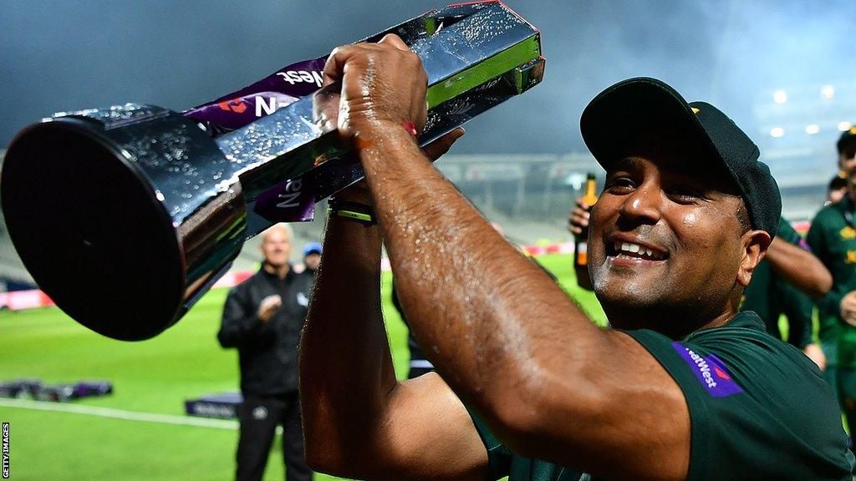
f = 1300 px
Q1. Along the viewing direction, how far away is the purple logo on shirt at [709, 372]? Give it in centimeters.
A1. 126 cm

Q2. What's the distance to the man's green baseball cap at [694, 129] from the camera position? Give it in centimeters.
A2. 143 cm

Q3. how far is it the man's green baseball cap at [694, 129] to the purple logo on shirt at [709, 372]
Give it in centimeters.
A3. 30 cm

